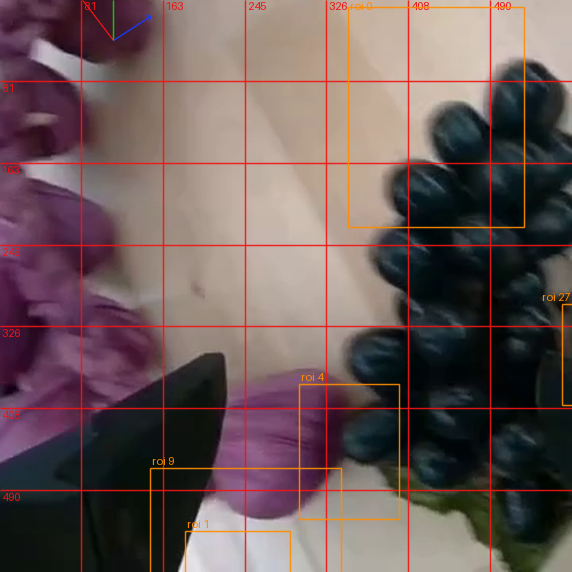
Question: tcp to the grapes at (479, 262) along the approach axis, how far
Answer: 1.7 centimeters

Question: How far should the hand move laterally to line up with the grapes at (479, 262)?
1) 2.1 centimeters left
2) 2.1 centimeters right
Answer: 2

